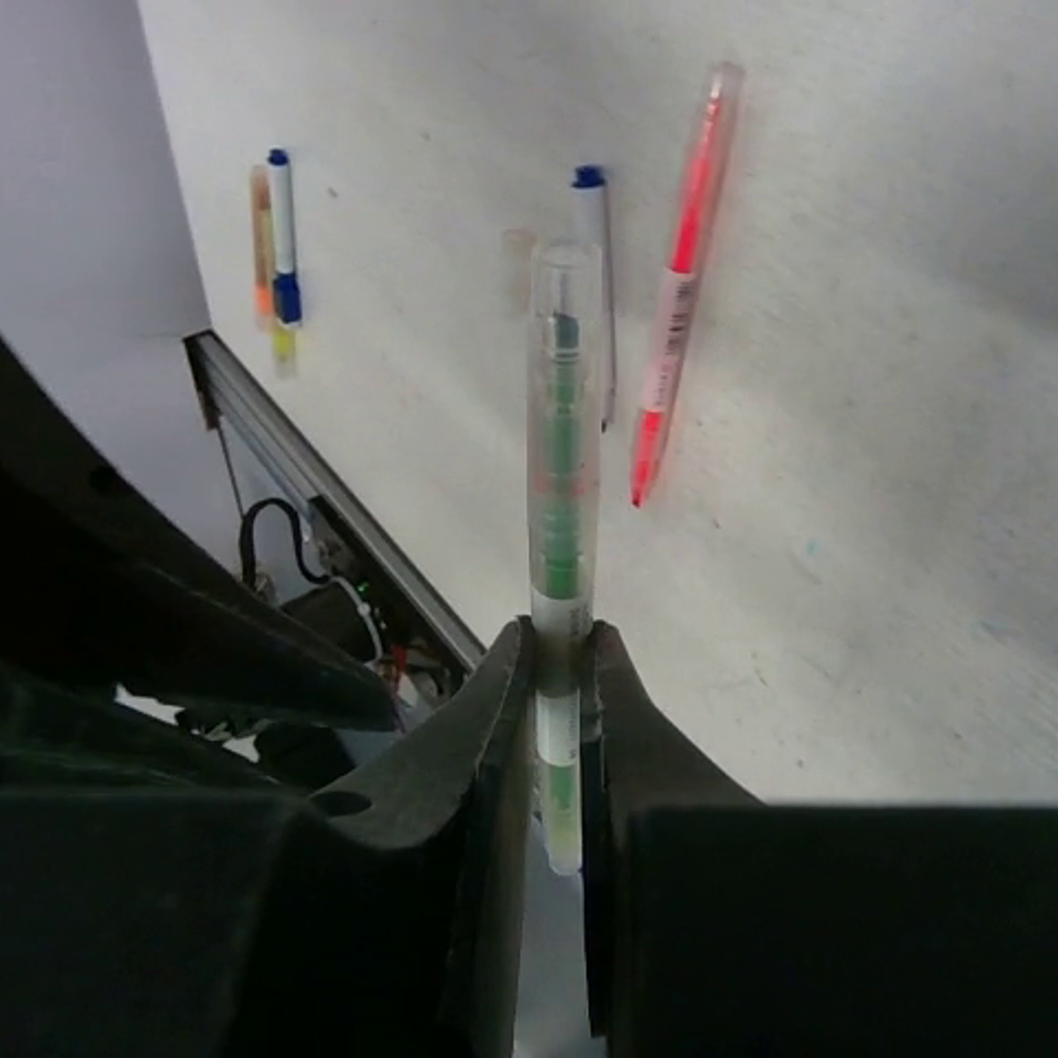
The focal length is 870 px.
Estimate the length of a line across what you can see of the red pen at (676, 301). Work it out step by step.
Physical span ~ 14.2 cm
Opposite edges: (634, 505), (726, 63)
Span in the image = sqrt((726 - 634)**2 + (505 - 63)**2) = 451 px
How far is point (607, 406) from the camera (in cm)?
30.1
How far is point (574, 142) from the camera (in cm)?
26.6
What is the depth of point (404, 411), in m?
0.452
